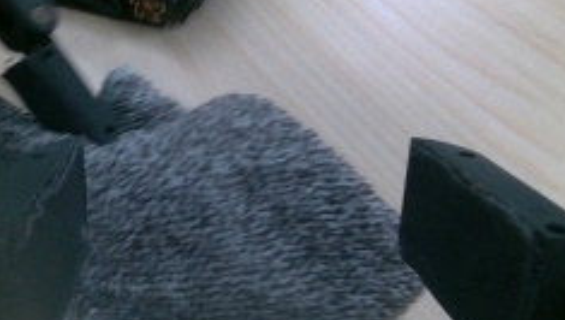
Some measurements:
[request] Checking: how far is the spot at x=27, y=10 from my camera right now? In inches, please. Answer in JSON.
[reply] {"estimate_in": 5.2}
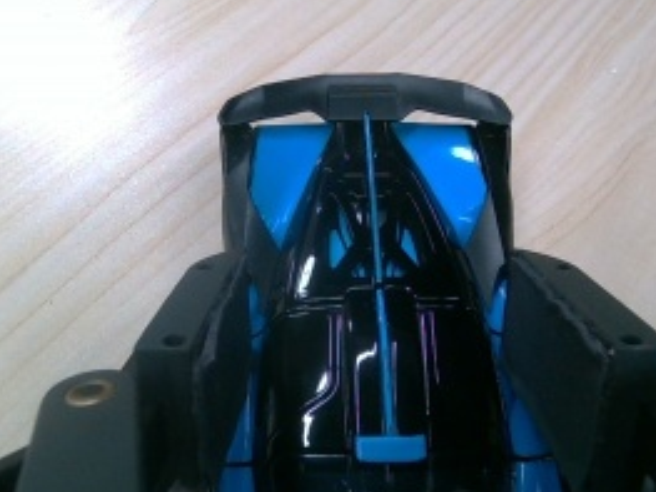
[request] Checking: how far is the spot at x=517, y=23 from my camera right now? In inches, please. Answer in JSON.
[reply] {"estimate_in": 7.8}
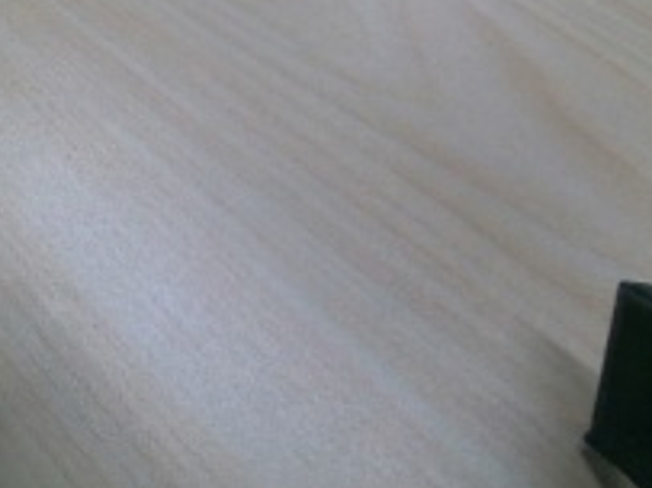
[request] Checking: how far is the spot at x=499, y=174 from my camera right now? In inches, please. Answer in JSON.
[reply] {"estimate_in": 4.9}
